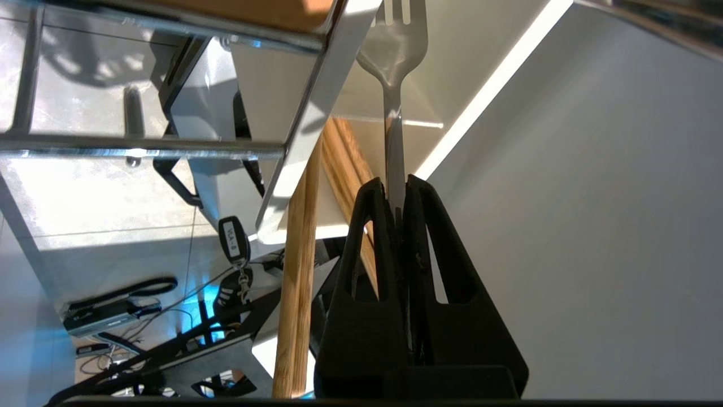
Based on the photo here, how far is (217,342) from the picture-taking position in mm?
379

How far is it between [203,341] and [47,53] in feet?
1.973

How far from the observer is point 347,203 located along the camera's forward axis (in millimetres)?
204

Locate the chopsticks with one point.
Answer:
(299,254)

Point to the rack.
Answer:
[304, 129]

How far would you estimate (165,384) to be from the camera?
0.382 metres

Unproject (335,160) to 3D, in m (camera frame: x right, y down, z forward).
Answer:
(-0.014, -0.026, 0.201)

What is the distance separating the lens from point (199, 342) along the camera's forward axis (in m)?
0.385

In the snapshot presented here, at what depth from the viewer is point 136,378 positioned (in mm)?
374

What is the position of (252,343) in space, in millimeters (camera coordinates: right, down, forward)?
(-113, 141, 380)

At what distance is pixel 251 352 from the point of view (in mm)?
384

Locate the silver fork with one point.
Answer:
(393, 61)

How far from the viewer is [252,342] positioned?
0.380 m

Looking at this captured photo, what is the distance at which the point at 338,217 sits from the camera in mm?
203
